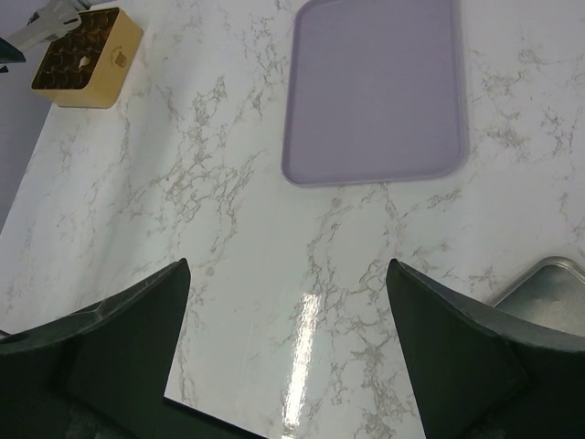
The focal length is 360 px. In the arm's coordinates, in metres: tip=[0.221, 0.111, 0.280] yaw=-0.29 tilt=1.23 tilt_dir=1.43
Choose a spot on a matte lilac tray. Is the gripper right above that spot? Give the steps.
Matte lilac tray: pixel (375, 112)
Going straight down, the gripper lands at: (384, 314)
Gap right in the picture ≈ 0.011 m, ignoring height (the point only appears left of the landing spot because of the viewpoint)
Gap up in the picture ≈ 0.250 m
Picture right, in the arm's axes = (cos(yaw), sin(yaw)) = (cos(-0.29), sin(-0.29)) = (0.958, -0.286)
Picture up, in the arm's axes = (-sin(yaw), cos(yaw)) = (0.286, 0.958)
Move = gap right * picture right + gap up * picture up = 0.011 * (0.958, -0.286) + 0.250 * (0.286, 0.958) = (0.082, 0.236) m
Goal = tip + move = (0.221, 0.111) + (0.082, 0.236) = (0.303, 0.347) m
Length of the move = sqrt(0.082^2 + 0.236^2) = 0.250 m
Lined up (within 0.02 m)? 0.250 >= 0.02, so no
